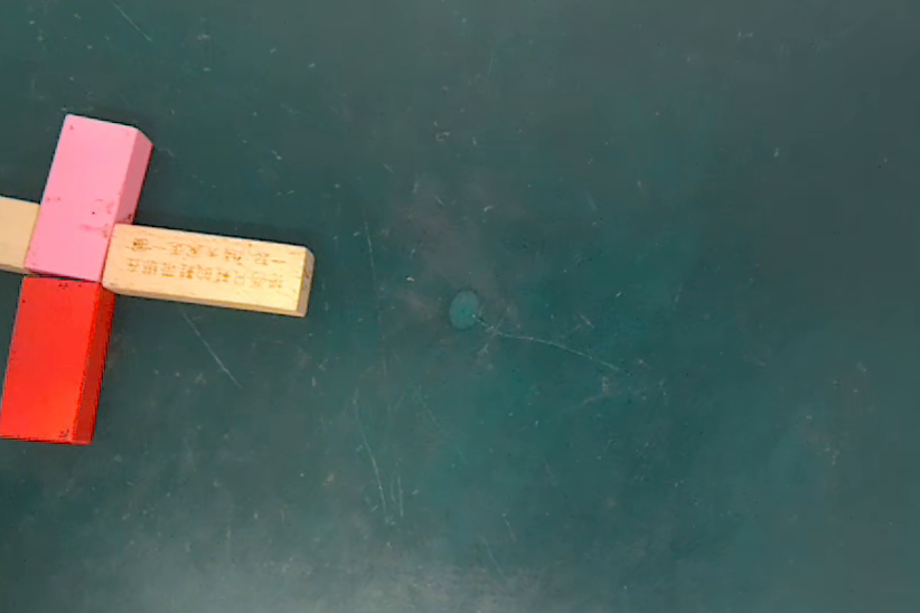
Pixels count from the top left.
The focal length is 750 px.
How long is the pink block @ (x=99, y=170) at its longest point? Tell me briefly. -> close to 2.4 in
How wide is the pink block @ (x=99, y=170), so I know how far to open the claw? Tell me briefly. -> My estimate is 1.4 in.
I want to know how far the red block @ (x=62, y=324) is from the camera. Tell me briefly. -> It's about 11.7 in away.
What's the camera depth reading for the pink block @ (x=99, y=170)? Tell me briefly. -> Close to 12.1 in.
